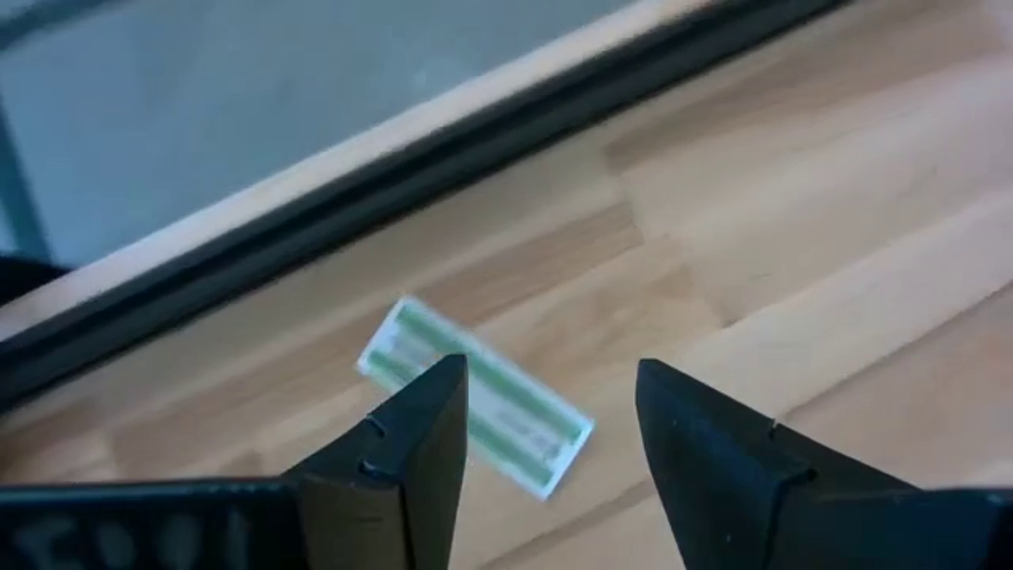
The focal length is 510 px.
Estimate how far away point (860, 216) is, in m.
0.204
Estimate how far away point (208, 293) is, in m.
0.203
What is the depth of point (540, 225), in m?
0.209
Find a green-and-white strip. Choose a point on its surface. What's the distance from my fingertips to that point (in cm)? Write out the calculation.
Where the fingertips would meet: at (558, 379), depth ≈ 11.0 cm
Green-and-white strip: at (529, 429), depth ≈ 19.8 cm
Forward = object depth − fingertip depth = 19.8 − 11.0 = 8.8 cm
Right of the fingertips ≈ -0.3 cm
Down from the fingertips ≈ 3.5 cm
Distance = √(forward² + right² + down²) = √(8.8² + (-0.3)² + 3.5²) = 9.5 cm
